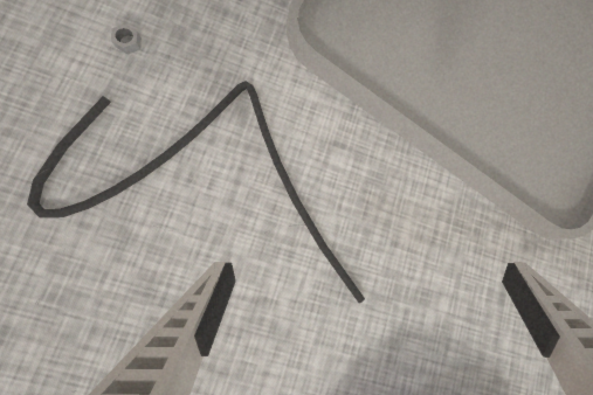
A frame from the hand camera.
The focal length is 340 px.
The straight-line distance between the gripper tips and the tray at pixel (483, 60) is 19.5 centimetres.
Aiming the end effector at the point at (474, 113) requires, in the camera image, a move up.
The gap between the jaw tips and the point at (495, 348) is about 13.8 centimetres.
In the photo, the nut at pixel (121, 34) is found to the left of the gripper.
